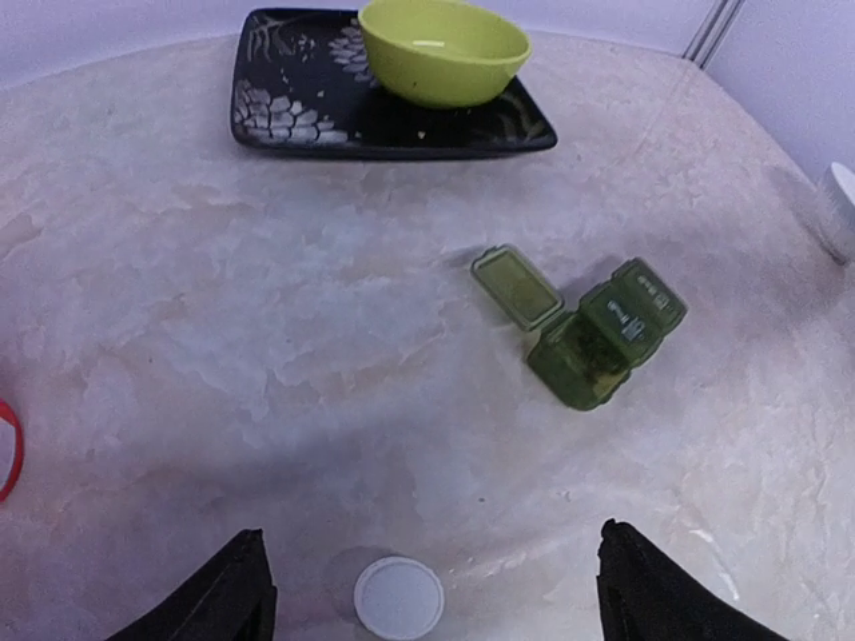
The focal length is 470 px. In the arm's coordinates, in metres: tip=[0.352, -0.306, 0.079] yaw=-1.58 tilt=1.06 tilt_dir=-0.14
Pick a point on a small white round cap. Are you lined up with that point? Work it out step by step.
Small white round cap: at (397, 596)
Going straight down, the gripper lands at: (391, 572)
Gap right in the image ≈ 0.002 m
Gap up in the image ≈ -0.009 m
Image right, in the arm's axes = (cos(yaw), sin(yaw)) = (cos(-1.58), sin(-1.58)) = (-0.009, -1.000)
Image up, in the arm's axes = (-sin(yaw), cos(yaw)) = (1.000, -0.009)
Move = gap right × image right + gap up × image up = 0.002 × (-0.009, -1.000) + (-0.009) × (1.000, -0.009) = (-0.009, -0.002) m
Goal = tip + move = (0.352, -0.306) + (-0.009, -0.002) = (0.343, -0.308) m
Length of the move = √((-0.009)² + (-0.002)²) = 0.009 m
Lined up (within 0.02 m)? 0.009 < 0.02, so yes
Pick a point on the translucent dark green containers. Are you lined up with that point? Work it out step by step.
Translucent dark green containers: at (600, 334)
Going straight down, the gripper lands at: (391, 572)
Gap right in the image ≈ 0.088 m
Gap up in the image ≈ 0.095 m
Image right, in the arm's axes = (cos(yaw), sin(yaw)) = (cos(-1.58), sin(-1.58)) = (-0.009, -1.000)
Image up, in the arm's axes = (-sin(yaw), cos(yaw)) = (1.000, -0.009)
Move = gap right × image right + gap up × image up = 0.088 × (-0.009, -1.000) + 0.095 × (1.000, -0.009) = (0.094, -0.089) m
Goal = tip + move = (0.352, -0.306) + (0.094, -0.089) = (0.446, -0.395) m
Length of the move = √(0.094² + (-0.089)²) = 0.129 m
Lined up (within 0.02 m)? 0.129 ≥ 0.02, so no
